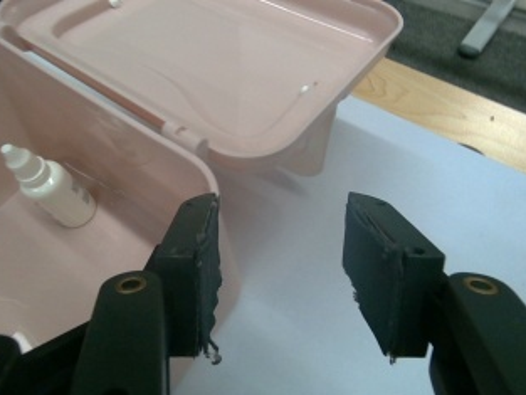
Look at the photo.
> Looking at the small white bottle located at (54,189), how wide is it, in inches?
around 1.1 inches
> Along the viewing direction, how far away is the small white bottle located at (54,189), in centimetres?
around 24.2 centimetres
